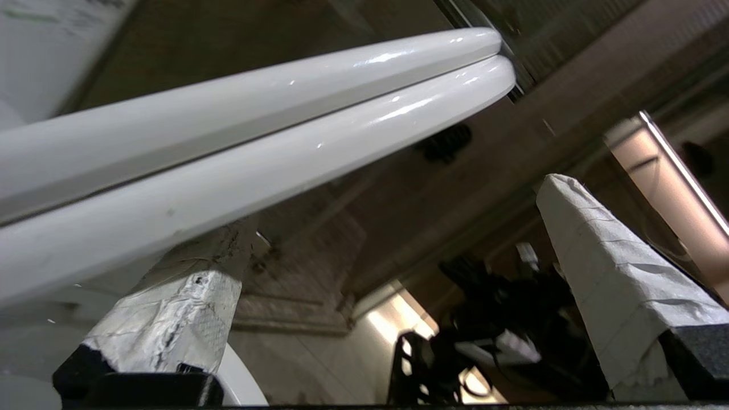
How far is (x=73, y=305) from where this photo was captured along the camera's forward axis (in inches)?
17.71

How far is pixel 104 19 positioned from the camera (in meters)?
0.68
